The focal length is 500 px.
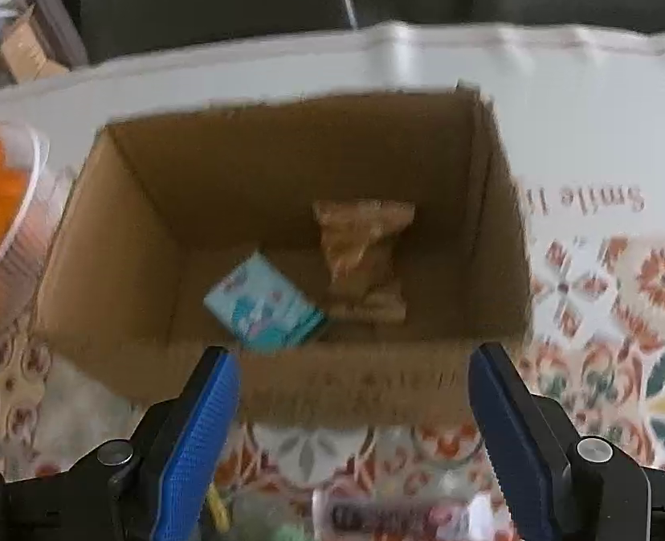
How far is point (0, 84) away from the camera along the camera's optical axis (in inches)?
54.50

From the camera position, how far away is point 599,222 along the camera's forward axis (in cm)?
36.6

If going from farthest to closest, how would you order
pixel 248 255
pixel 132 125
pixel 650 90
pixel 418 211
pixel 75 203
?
pixel 650 90 → pixel 248 255 → pixel 418 211 → pixel 132 125 → pixel 75 203

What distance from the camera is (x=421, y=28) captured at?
1.707ft

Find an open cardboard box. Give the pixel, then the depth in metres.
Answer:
(152,349), 0.199 metres

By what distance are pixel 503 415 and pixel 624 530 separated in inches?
1.50

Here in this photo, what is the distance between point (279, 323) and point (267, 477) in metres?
0.11

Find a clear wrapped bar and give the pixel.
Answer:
[395, 517]

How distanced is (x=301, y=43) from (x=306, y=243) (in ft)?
0.96

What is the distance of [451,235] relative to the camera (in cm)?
35.6

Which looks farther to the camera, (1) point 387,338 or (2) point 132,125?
(1) point 387,338

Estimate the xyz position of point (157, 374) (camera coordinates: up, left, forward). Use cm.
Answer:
(-5.2, 8.5, 22.8)

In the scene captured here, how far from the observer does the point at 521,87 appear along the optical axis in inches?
17.84

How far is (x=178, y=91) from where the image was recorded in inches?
20.83

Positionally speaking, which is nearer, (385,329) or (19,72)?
(385,329)

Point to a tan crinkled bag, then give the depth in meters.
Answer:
(364, 256), 0.328 meters

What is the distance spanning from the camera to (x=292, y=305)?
33.0 centimetres

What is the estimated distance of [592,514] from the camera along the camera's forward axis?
6.4cm

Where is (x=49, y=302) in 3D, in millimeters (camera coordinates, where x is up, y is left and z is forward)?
(-19, 147, 228)

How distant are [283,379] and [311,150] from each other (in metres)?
0.14

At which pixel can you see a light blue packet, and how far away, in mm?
[264,305], 330 mm
